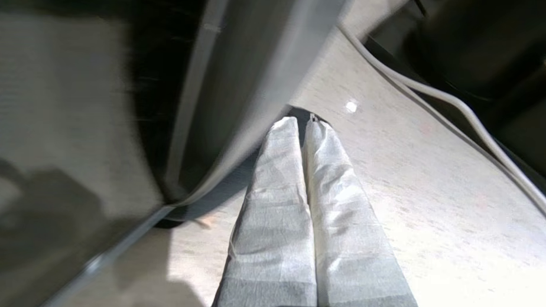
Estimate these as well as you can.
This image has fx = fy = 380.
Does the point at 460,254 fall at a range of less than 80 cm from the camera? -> Yep.
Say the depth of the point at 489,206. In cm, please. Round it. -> About 37 cm.
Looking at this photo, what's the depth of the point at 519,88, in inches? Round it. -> It's about 16 in away.
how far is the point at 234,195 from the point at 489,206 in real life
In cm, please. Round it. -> Best guess: 26 cm.
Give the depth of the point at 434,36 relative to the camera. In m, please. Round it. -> It's about 0.43 m away.
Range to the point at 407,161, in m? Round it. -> 0.36 m, roughly.
